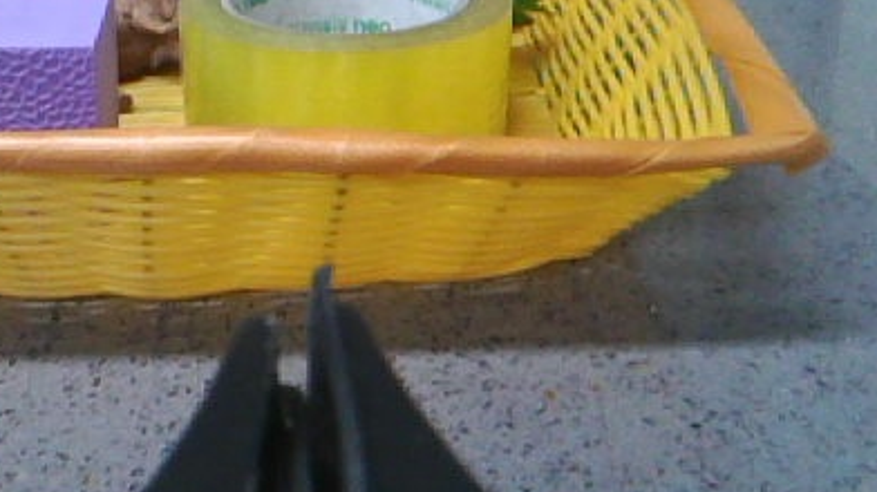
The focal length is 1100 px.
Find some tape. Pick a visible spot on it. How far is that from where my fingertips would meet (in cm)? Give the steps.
Where the fingertips would meet: pixel (310, 399), depth ≈ 11.7 cm
Tape: pixel (381, 43), depth ≈ 31.9 cm
Ahead = object depth - fingertip depth = 31.9 - 11.7 = 20.2 cm
Right of the fingertips ≈ 2.6 cm
Down from the fingertips ≈ -4.7 cm
Straight-line distance = √(ahead² + right² + down²) = √(20.2² + 2.6² + (-4.7)²) = 20.9 cm
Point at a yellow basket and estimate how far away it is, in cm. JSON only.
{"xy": [157, 206], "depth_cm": 26.6}
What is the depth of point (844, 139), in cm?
37.8
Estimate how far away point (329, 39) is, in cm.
32.3
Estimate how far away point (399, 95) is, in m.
0.320
